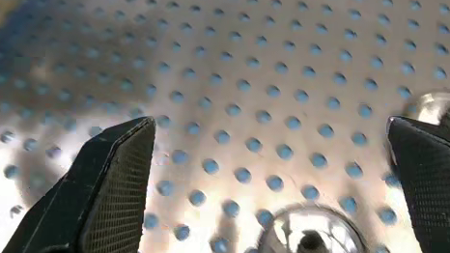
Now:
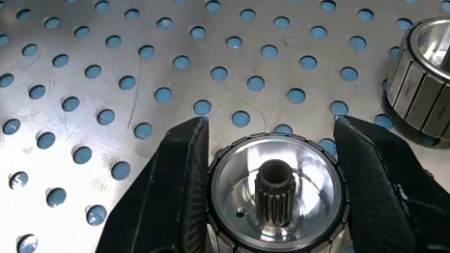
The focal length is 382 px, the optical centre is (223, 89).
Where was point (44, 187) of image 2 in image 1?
hidden
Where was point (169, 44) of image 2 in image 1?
[210, 121]
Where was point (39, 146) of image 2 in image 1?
hidden
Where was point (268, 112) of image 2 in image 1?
[298, 177]
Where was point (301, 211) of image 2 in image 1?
out of view
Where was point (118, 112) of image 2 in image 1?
[175, 183]
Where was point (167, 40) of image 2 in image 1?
[208, 117]
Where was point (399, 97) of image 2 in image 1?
hidden
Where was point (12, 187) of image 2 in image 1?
hidden
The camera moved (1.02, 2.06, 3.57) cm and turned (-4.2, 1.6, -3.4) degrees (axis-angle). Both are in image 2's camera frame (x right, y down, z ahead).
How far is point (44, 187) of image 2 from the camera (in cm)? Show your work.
In image 1: hidden, so can't triangulate
Depth by eye ~ 13.0 cm
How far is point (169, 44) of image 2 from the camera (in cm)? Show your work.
In image 1: (210, 121)
Lens distortion: small
With the camera's turn undone = (210, 121) rotated by (4.2, -1.6, 3.4) degrees = (198, 92)
Disparity in y = 92 - 44 = 48 px
Pixels from centre = 92 - 89 = 3 px
Depth = (focal length * move down - pixels from centre * move ahead) / disparity = (382 * 2.06 - 3 * 3.57) / 48 = (786.92 - 10.71) / 48 = 776.21 / 48 = 16.2 cm
